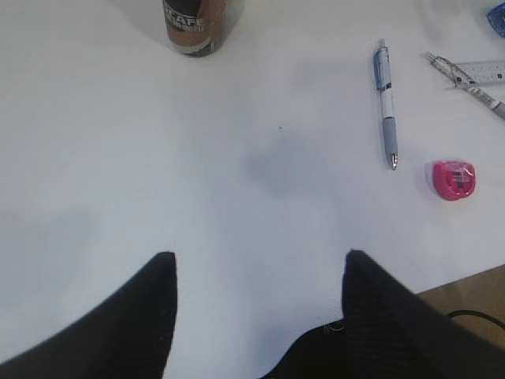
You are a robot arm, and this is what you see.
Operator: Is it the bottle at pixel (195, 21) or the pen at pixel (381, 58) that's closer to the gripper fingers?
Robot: bottle
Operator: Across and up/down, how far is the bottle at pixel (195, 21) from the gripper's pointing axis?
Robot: left: 0.055 m, up: 0.077 m
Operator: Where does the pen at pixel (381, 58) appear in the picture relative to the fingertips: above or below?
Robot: above
